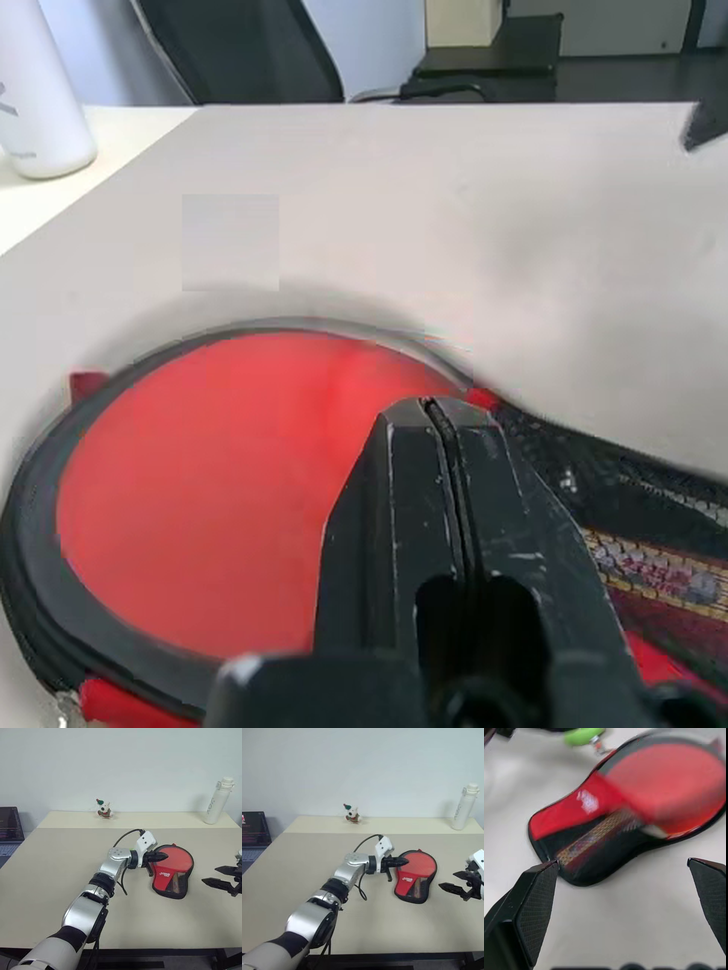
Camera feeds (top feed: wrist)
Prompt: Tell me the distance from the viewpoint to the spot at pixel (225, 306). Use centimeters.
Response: Close to 35.3 cm.

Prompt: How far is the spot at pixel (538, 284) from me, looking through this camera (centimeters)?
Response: Somewhere near 32.6 cm.

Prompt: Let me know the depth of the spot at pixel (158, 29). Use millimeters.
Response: It's about 801 mm away.

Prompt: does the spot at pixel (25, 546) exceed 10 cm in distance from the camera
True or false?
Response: True

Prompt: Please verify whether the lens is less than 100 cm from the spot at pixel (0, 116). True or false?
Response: True

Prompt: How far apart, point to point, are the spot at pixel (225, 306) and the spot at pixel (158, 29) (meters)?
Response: roughly 0.641 m

